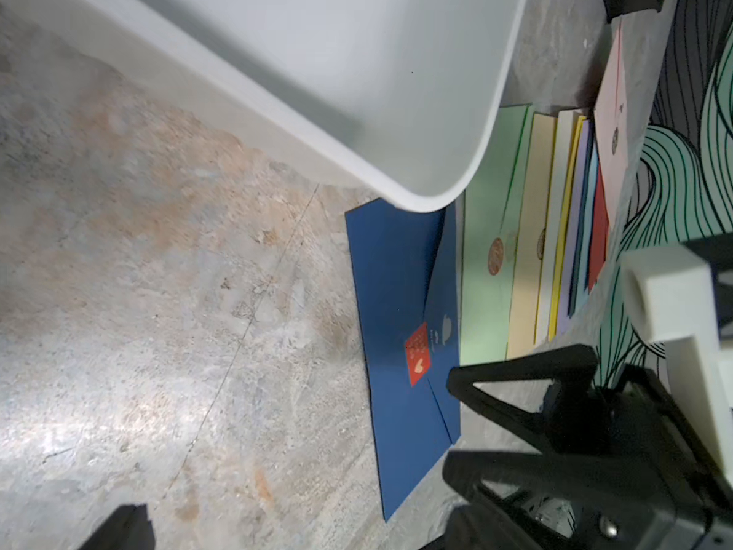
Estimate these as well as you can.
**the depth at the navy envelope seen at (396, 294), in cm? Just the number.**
27.3

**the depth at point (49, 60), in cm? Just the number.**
11.3

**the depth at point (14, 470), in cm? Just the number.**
12.0

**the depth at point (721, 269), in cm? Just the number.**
18.3

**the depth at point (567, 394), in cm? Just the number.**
27.0

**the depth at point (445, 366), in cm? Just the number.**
33.7

